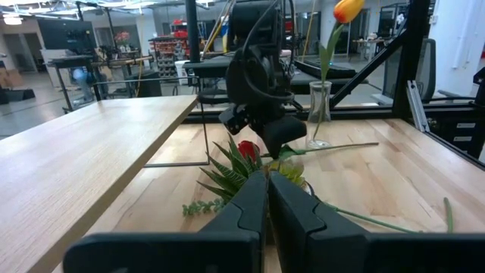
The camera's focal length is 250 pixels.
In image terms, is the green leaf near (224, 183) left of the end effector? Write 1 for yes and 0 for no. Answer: 1
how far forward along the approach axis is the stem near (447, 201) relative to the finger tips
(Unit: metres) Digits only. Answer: 0.228
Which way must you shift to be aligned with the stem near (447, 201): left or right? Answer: right
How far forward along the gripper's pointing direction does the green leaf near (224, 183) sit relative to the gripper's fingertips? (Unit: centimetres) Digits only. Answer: 16.9
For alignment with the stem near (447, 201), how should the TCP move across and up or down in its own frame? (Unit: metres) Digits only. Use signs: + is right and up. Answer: 0.306, -0.166
